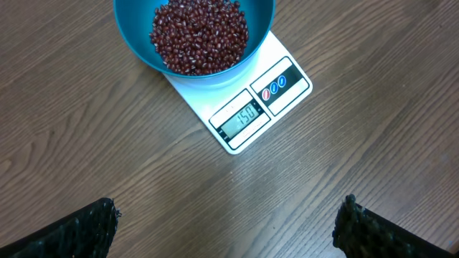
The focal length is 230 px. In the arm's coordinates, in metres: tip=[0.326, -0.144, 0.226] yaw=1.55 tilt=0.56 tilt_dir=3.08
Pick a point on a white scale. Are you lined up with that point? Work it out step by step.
White scale: at (241, 99)
Going straight down, the gripper lands at: (225, 171)
Error right in the image ~ 0.020 m
Error up in the image ~ 0.096 m
Image right, in the arm's axes = (cos(yaw), sin(yaw)) = (cos(1.55), sin(1.55)) = (0.021, 1.000)
Image up, in the arm's axes = (-sin(yaw), cos(yaw)) = (-1.000, 0.021)
Move = error right * image right + error up * image up = 0.020 * (0.021, 1.000) + 0.096 * (-1.000, 0.021) = (-0.096, 0.022) m
Goal = tip + move = (0.326, -0.144) + (-0.096, 0.022) = (0.230, -0.122) m
Distance to move = sqrt((-0.096)**2 + 0.022**2) = 0.098 m
Lined up (within 0.02 m)? 0.098 >= 0.02, so no
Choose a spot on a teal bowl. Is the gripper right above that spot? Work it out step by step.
Teal bowl: at (134, 11)
Going straight down, the gripper lands at: (225, 171)
Error right in the image ~ -0.106 m
Error up in the image ~ 0.184 m
Image right, in the arm's axes = (cos(yaw), sin(yaw)) = (cos(1.55), sin(1.55)) = (0.021, 1.000)
Image up, in the arm's axes = (-sin(yaw), cos(yaw)) = (-1.000, 0.021)
Move = error right * image right + error up * image up = -0.106 * (0.021, 1.000) + 0.184 * (-1.000, 0.021) = (-0.186, -0.102) m
Goal = tip + move = (0.326, -0.144) + (-0.186, -0.102) = (0.140, -0.246) m
Distance to move = sqrt((-0.186)**2 + (-0.102)**2) = 0.212 m
Lined up (within 0.02 m)? 0.212 >= 0.02, so no
